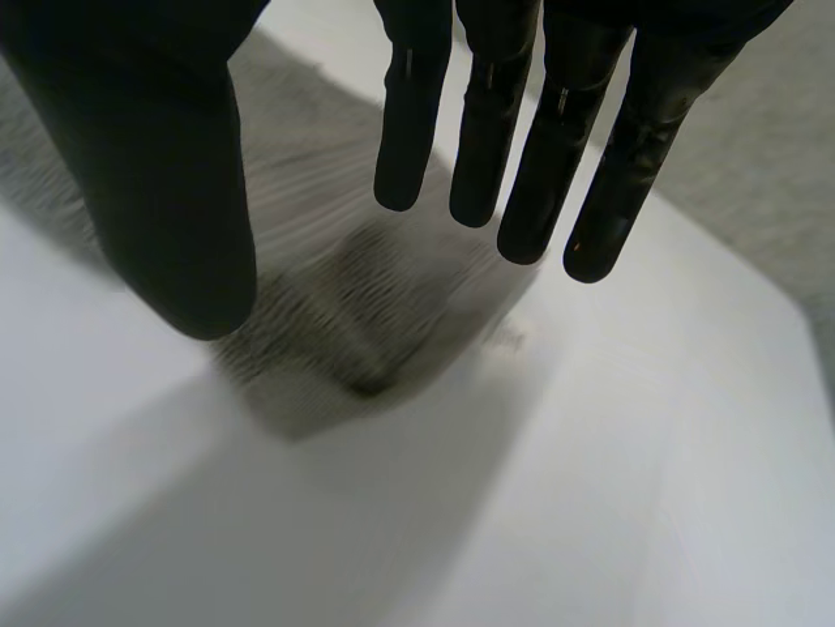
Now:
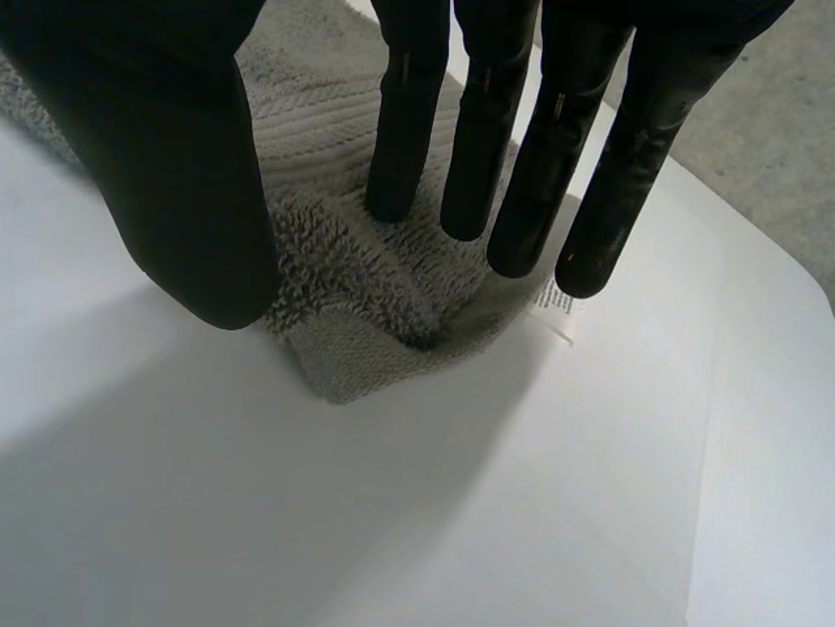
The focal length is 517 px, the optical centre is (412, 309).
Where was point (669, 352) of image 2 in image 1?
[631, 394]
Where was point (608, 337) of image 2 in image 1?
[569, 385]
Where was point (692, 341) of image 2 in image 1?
[655, 381]
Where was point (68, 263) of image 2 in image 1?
[80, 356]
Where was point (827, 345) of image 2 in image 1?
[803, 372]
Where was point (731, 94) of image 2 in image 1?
[705, 131]
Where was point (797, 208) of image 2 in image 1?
[775, 236]
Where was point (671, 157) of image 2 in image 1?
[652, 190]
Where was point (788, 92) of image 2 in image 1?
[758, 128]
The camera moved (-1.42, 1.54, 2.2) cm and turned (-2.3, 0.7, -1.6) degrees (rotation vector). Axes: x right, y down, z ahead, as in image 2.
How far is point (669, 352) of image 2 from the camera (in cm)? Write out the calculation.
Match in image 1: (631, 394)
Lens distortion: small
Corrected for the turn = (631, 394) rotated by (2.3, -0.7, 1.6) degrees = (620, 378)
Shift in x = 620 − 669 = -49 px
Pixels from centre = 620 − 412 = 208 px
Depth = (focal length × move right − pixels from centre × move ahead) / shift = (517 × (-1.42) − 208 × 2.2) / (-49) = (-734.14 − 457.6) / (-49) = -1191.74 / (-49) = 24.3 cm
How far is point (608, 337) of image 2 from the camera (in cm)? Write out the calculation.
Match in image 1: (569, 385)
Lens distortion: small
Corrected for the turn = (569, 385) rotated by (2.3, -0.7, 1.6) degrees = (559, 368)
Shift in x = 559 − 608 = -49 px
Pixels from centre = 559 − 412 = 147 px
Depth = (focal length × move right − pixels from centre × move ahead) / shift = (517 × (-1.42) − 147 × 2.2) / (-49) = (-734.14 − 323.4) / (-49) = -1057.54 / (-49) = 21.6 cm
